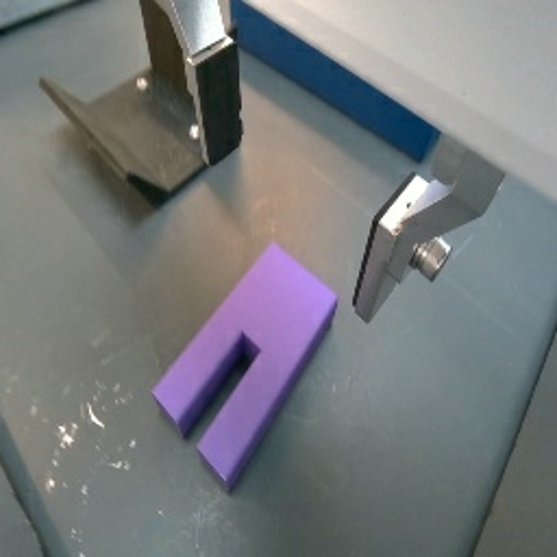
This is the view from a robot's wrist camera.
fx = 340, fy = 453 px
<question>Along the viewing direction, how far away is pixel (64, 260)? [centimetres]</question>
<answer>around 23.2 cm</answer>
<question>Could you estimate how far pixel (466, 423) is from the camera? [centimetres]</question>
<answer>around 19.3 cm</answer>
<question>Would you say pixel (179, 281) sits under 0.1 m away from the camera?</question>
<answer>no</answer>
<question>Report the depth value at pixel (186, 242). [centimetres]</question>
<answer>around 24.4 cm</answer>
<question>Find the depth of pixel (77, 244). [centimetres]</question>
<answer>around 23.8 cm</answer>
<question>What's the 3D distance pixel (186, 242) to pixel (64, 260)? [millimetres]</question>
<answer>around 83 mm</answer>
